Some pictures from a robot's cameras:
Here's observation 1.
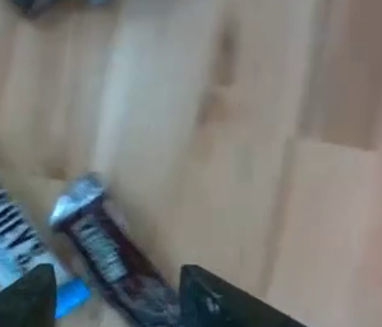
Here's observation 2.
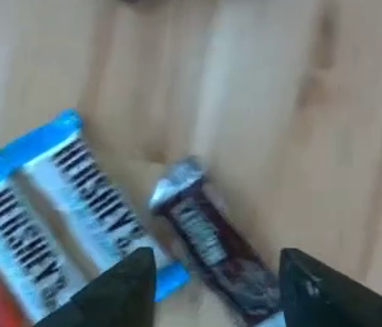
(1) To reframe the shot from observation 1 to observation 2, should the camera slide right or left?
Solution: Left.
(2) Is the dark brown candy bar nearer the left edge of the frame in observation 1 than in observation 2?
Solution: Yes.
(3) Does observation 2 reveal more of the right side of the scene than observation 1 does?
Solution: No.
